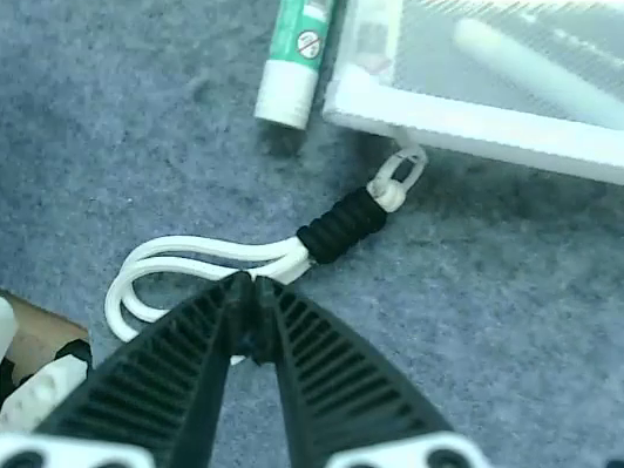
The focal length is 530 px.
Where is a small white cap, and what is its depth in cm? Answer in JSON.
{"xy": [287, 86], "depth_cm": 18.3}
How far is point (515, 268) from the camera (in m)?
0.180
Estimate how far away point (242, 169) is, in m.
0.204
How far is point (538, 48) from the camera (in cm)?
17.8
